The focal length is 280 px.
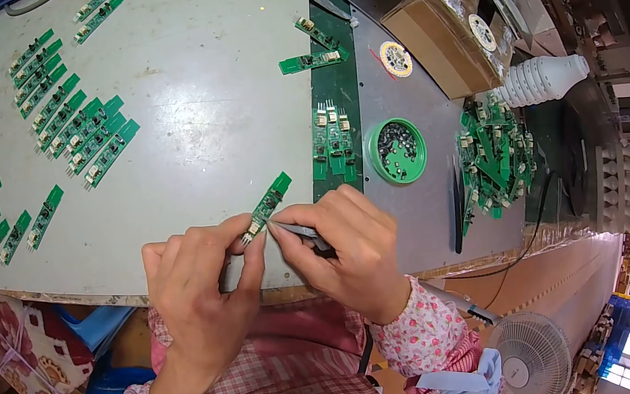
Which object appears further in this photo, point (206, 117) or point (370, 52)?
point (370, 52)

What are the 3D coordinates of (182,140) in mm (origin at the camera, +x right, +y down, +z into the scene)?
(-105, -47, 205)

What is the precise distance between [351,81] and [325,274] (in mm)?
187

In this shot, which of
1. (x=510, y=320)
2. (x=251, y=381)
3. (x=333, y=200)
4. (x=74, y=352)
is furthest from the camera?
(x=510, y=320)

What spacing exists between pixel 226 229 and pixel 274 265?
0.067m

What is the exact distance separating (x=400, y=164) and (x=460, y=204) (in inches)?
4.12

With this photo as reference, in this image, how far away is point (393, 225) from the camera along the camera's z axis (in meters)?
0.213

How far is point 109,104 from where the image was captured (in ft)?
0.586

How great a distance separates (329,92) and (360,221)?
0.426 feet

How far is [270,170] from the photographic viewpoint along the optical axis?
0.231 meters

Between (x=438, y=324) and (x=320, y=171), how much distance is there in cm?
18.6

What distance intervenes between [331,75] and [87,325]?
2.289ft

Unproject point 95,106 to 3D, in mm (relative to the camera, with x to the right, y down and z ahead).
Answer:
(-181, -81, 174)

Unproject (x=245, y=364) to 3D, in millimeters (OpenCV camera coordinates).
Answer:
(-91, 223, 320)

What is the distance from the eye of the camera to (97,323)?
477 mm

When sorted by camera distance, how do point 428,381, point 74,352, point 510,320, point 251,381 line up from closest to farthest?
point 428,381, point 251,381, point 74,352, point 510,320

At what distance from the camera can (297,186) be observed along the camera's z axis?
239mm

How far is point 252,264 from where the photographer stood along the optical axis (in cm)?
20.6

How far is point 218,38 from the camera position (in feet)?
0.700

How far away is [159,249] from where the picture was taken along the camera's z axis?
0.595ft

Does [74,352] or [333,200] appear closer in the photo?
[333,200]

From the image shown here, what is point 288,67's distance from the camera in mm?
234
